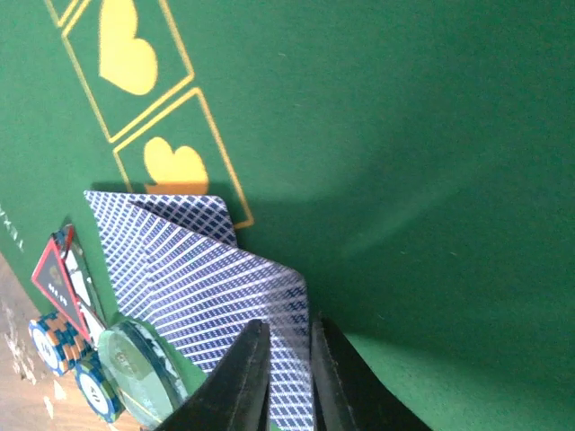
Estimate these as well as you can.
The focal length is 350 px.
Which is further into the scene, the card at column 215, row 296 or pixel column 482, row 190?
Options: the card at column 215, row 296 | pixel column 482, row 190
the card at column 215, row 296
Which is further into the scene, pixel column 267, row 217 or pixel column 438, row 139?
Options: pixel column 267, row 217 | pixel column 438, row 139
pixel column 267, row 217
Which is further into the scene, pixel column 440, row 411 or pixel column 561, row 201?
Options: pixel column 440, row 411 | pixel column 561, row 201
pixel column 440, row 411
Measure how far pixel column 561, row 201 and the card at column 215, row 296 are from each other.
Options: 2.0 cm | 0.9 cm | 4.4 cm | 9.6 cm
9.6 cm
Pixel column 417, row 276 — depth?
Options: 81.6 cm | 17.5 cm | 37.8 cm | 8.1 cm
8.1 cm
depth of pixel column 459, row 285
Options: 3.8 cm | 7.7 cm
7.7 cm
